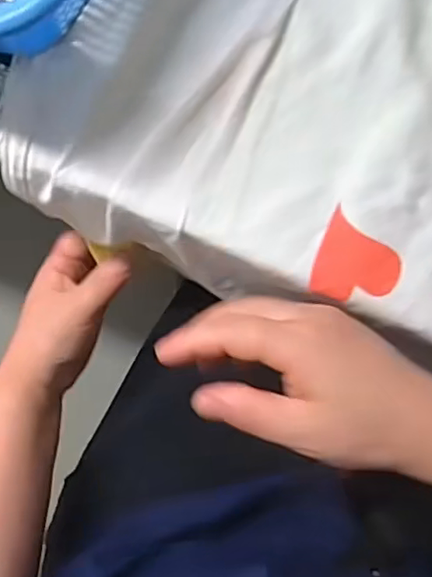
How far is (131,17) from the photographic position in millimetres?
289

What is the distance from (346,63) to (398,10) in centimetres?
3.4

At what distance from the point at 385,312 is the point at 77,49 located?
0.648ft

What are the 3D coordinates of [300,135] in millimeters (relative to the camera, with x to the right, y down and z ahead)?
(40, -74, 310)

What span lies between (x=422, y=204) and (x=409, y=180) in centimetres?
1.3

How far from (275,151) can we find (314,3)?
73mm

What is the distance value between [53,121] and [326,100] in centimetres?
13.3

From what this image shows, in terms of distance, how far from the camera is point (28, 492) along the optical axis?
37.3cm

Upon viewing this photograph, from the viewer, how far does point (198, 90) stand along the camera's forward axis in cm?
30.5

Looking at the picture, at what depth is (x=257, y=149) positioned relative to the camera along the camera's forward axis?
0.31m

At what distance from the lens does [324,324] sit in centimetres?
28.4

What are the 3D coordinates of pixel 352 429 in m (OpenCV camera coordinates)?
(0.059, 0.063, 0.274)

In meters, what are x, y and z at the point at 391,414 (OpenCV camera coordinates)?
(0.074, 0.055, 0.268)

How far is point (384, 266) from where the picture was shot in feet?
1.02

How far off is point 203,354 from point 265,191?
0.09m

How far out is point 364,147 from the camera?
0.31 metres

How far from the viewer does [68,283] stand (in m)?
0.41

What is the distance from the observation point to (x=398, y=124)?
0.31 metres
